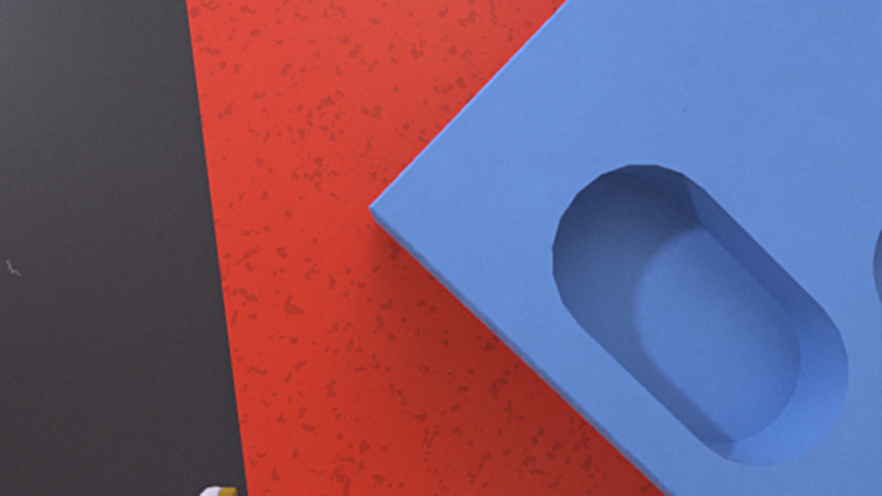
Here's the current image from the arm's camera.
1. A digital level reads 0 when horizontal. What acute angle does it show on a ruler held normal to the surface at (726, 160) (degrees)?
90
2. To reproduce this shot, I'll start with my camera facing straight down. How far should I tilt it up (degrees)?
5
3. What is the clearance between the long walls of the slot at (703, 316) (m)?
0.04
